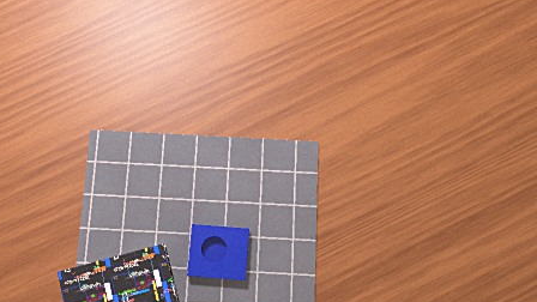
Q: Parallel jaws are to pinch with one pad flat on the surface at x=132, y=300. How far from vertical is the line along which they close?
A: 0 degrees
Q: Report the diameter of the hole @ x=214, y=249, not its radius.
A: 1.1 inches
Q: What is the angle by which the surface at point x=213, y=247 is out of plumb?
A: 90 degrees
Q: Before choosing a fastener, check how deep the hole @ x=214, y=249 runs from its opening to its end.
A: 0.4 inches
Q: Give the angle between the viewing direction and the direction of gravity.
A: 14 degrees
